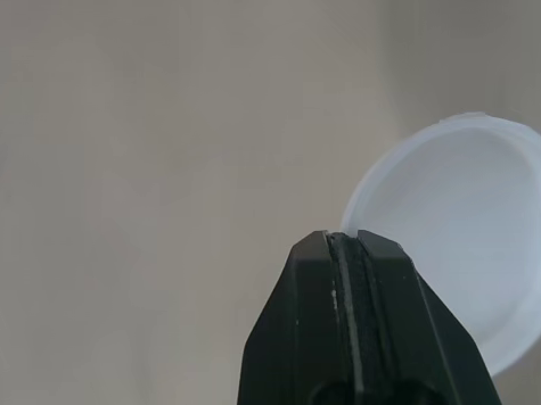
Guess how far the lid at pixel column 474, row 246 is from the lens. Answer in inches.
4.6 in
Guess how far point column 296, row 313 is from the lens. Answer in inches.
2.5 in
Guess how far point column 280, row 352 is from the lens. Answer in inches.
2.4 in
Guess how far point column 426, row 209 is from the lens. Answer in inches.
4.3 in
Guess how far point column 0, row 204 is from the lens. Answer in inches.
5.5 in
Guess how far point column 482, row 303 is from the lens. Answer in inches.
4.8 in
